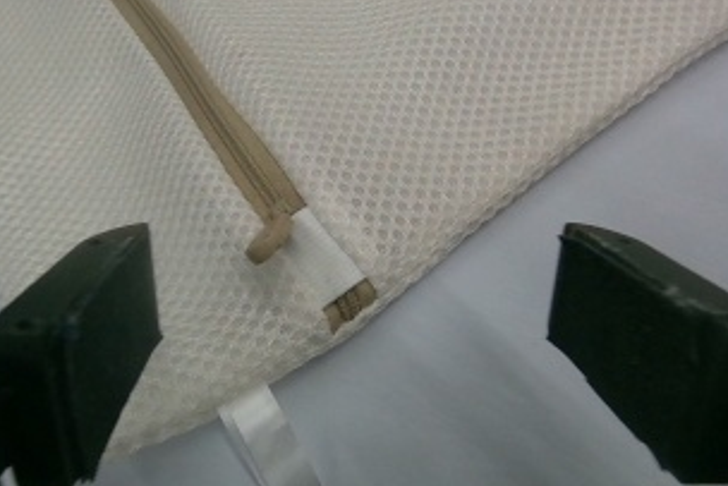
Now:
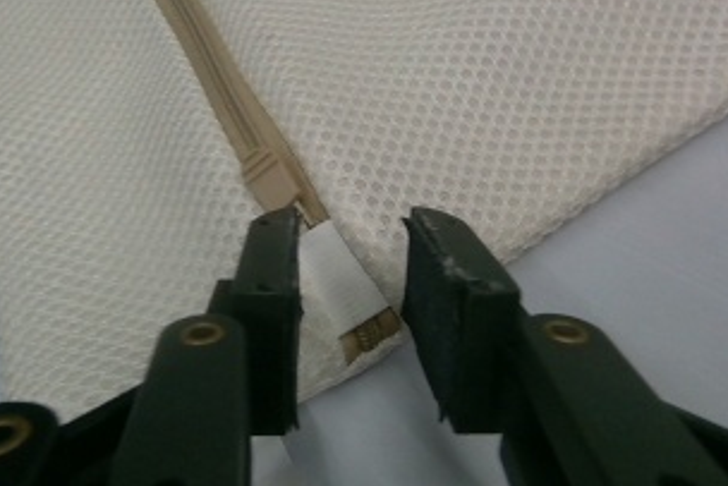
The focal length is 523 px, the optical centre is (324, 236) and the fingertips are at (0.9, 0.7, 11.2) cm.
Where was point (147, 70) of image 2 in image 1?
[130, 91]
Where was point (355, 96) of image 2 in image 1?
[322, 100]
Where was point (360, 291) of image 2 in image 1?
[338, 266]
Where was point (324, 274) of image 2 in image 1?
[306, 254]
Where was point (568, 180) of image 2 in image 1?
[513, 160]
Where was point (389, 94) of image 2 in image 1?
[352, 96]
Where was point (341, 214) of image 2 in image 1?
[317, 201]
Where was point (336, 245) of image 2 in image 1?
[314, 228]
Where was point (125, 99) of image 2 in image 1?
[112, 118]
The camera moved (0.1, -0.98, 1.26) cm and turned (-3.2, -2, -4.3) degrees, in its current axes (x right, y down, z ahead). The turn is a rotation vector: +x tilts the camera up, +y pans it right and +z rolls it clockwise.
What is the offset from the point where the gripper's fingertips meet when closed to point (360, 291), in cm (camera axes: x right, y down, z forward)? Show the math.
Same point in image 1: (338, 266)
Lens distortion: small
With the camera's turn undone = (338, 266) rotated by (3.2, 2, 4.3) degrees = (355, 238)
Shift in y = 238 - 291 = -53 px
Pixels from centre = 238 - 236 = 2 px
Depth = (focal length × move down - pixels from centre × move ahead) / shift = (523 × (-0.98) - 2 × 1.26) / (-53) = (-512.54 - 2.52) / (-53) = -515.06 / (-53) = 9.7 cm
Right of the camera = (x - centre x) × depth / focal length = (360 - 324) × 9.7 / 523 = 0.7 cm
Down from the camera = (y - centre y) × depth / focal length = (291 - 236) × 9.7 / 523 = 1.0 cm
Offset = (right, down, depth) - fingertips = (0.7, 1.0, 9.7) - (0.9, 0.7, 11.2) = (-0.2, 0.3, -1.5) cm
Between the fingers? yes
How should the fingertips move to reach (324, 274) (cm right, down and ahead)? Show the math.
Same point in image 1: (306, 254)
Lens distortion: small
With the camera's turn undone = (306, 254) rotated by (3.2, 2, 4.3) degrees = (324, 224)
Shift in y = 224 - 274 = -50 px
Pixels from centre = 224 - 236 = -12 px
Depth = (focal length × move down - pixels from centre × move ahead) / shift = (523 × (-0.98) - (-12) × 1.26) / (-50) = (-512.54 - (-15.12)) / (-50) = -497.42 / (-50) = 9.9 cm
Right of the camera = (x - centre x) × depth / focal length = (324 - 324) × 9.9 / 523 = 0.0 cm
Down from the camera = (y - centre y) × depth / focal length = (274 - 236) × 9.9 / 523 = 0.7 cm
Offset = (right, down, depth) - fingertips = (0.0, 0.7, 9.9) - (0.9, 0.7, 11.2) = (-0.9, 0.0, -1.3) cm
Between the fingers? yes
